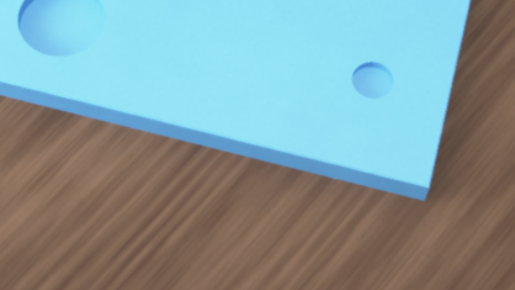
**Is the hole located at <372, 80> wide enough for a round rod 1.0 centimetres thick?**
yes

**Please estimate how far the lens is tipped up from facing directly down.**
roughly 26 degrees

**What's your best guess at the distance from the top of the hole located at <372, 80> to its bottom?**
roughly 0.4 centimetres

